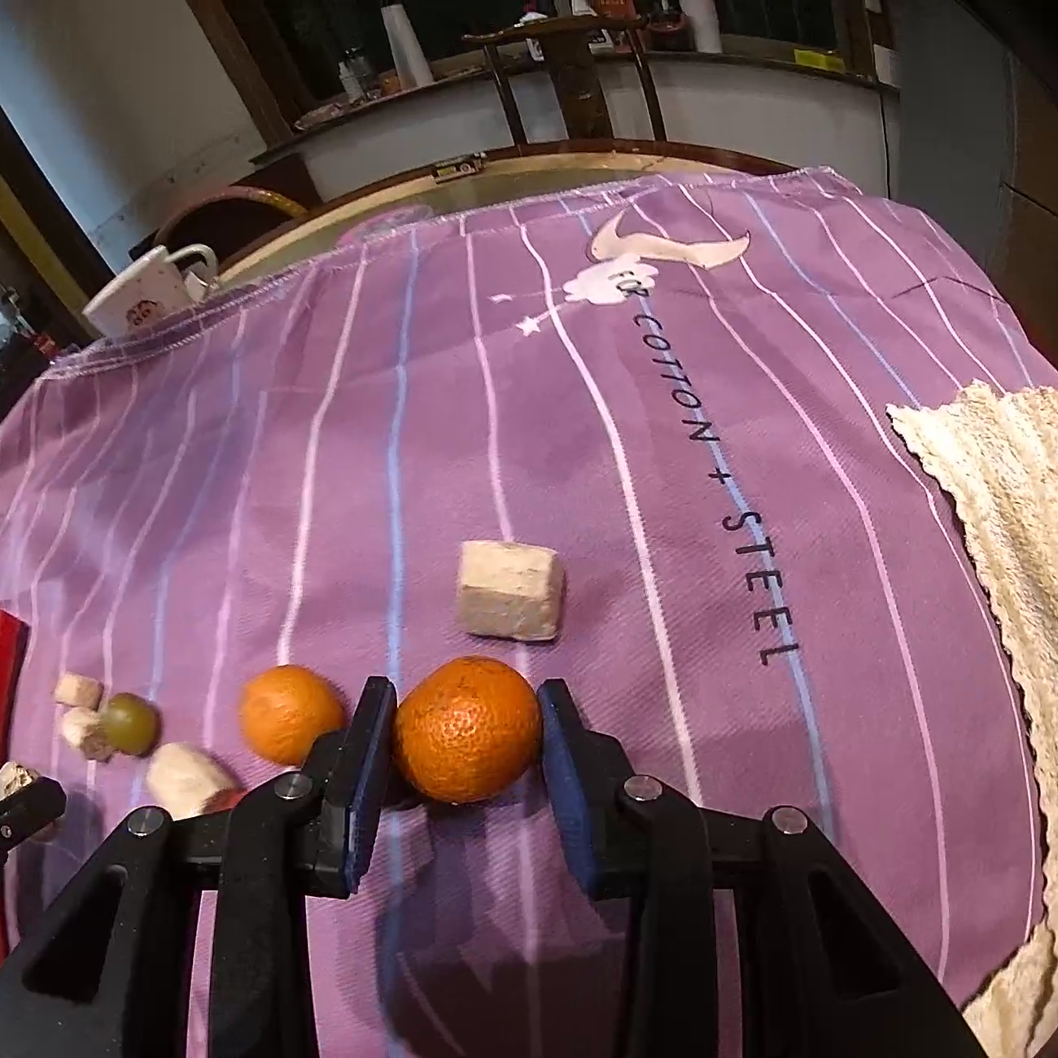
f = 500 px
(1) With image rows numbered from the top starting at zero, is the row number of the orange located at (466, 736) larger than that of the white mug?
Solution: yes
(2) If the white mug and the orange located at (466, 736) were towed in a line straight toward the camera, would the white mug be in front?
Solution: no
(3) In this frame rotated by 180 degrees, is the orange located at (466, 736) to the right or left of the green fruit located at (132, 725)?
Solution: left
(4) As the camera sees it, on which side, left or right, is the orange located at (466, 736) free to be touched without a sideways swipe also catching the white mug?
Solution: right
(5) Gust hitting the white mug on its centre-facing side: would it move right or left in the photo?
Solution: left
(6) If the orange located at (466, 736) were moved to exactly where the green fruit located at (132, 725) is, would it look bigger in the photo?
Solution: no
